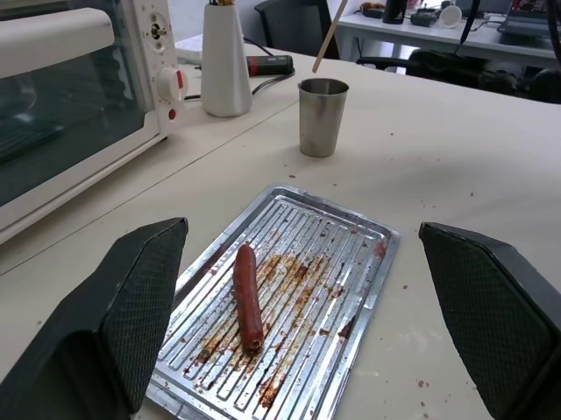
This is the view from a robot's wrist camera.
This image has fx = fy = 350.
### What's the minimum gripper opening that fits around the sausage (cm)?
1.6

